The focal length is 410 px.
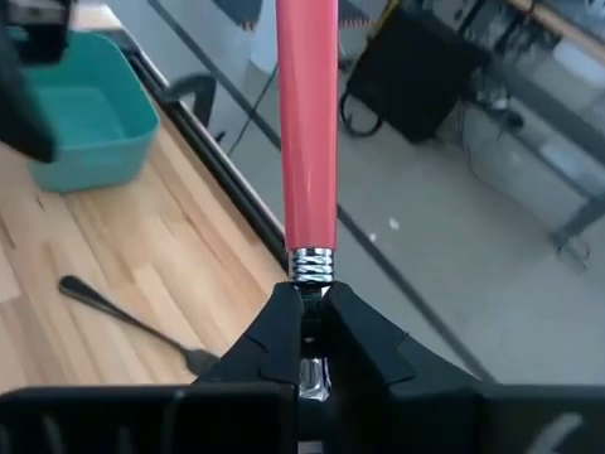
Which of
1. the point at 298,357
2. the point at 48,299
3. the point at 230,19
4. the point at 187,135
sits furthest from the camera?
the point at 230,19

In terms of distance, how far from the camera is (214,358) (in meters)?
0.386

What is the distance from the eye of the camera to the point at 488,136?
9.448 ft

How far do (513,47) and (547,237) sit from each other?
48.39 inches

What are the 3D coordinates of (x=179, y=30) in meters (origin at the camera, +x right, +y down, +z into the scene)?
(-0.742, -1.178, 2.410)

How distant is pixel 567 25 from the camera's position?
6.601 ft

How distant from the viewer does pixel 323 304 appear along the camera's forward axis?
98 mm

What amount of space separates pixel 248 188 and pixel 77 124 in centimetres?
23.4

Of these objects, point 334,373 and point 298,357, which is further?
point 334,373

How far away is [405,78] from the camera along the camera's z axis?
2.271 meters

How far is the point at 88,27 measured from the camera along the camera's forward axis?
62.7 centimetres

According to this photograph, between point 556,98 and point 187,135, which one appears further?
point 556,98

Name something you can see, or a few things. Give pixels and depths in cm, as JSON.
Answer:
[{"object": "red-handled fork", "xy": [306, 126], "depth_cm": 10.6}]

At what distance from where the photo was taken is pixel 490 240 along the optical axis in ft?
7.127

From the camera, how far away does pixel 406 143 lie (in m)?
2.456

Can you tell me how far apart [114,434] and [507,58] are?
2.902 meters

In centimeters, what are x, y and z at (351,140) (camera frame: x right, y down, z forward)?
(26.3, -47.4, 227.3)

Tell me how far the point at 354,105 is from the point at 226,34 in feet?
3.089
